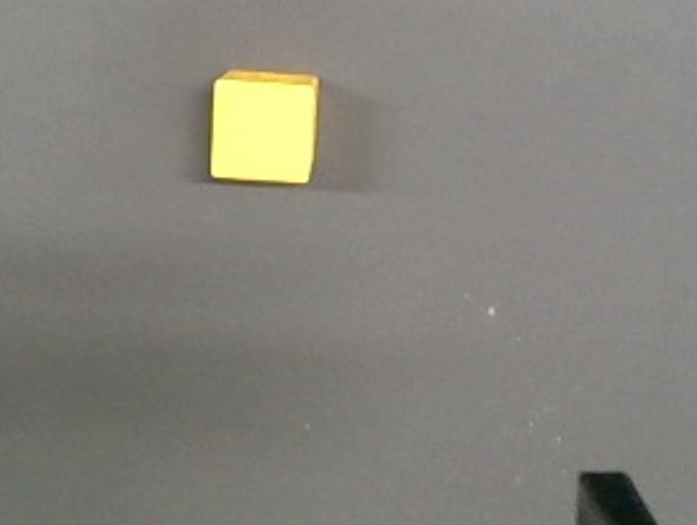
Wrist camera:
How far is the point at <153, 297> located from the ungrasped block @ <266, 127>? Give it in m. The straight-line distance between the point at <153, 297> and the ungrasped block @ <266, 127> is 0.132 m.
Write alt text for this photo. A yellow block sits on a plain grey surface, with a black gripper tip at the lower right edge.
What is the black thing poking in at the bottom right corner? It looks like the tip of one of the gripper's fingers.
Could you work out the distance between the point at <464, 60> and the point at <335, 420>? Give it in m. The straight-line distance between the point at <464, 60> and the point at <335, 420> is 0.217 m.
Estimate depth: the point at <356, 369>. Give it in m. From the lens, the point at <356, 369> is about 0.576 m away.
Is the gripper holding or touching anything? No, the gripper doesn't appear to be holding or touching any object.
